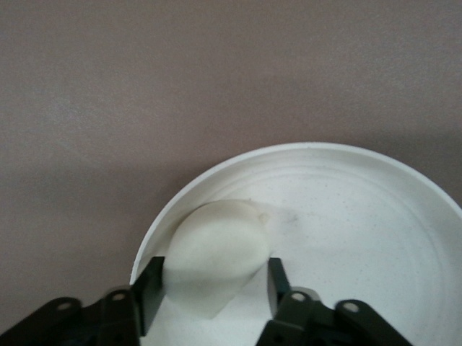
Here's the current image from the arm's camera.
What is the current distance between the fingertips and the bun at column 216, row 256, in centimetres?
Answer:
3cm.
